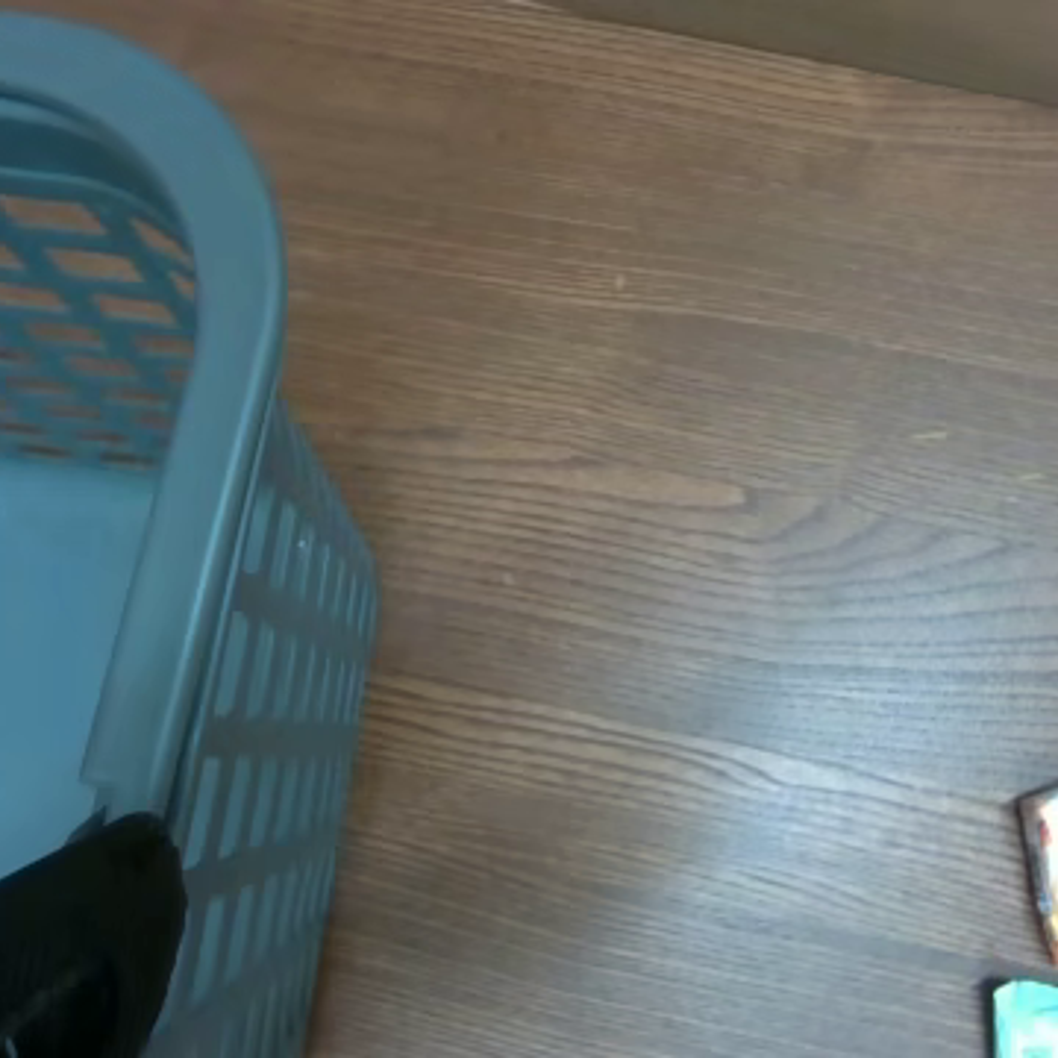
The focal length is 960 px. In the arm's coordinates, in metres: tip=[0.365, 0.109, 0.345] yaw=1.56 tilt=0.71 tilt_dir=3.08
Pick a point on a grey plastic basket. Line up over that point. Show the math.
Grey plastic basket: at (54, 583)
Spot straight below the gripper: (629, 803)
Offset right in the picture ~ -0.260 m
Offset up in the picture ~ 0.092 m
Picture right, in the arm's axes = (cos(yaw), sin(yaw)) = (cos(1.56), sin(1.56)) = (0.011, 1.000)
Picture up, in the arm's axes = (-sin(yaw), cos(yaw)) = (-1.000, 0.011)
Move = offset right * picture right + offset up * picture up = -0.260 * (0.011, 1.000) + 0.092 * (-1.000, 0.011) = (-0.095, -0.259) m
Target = tip + move = (0.365, 0.109) + (-0.095, -0.259) = (0.270, -0.150) m
Length of the move = sqrt((-0.095)**2 + (-0.259)**2) = 0.276 m
Lined up before moving (within 0.02 m)? 0.276 >= 0.02, so no
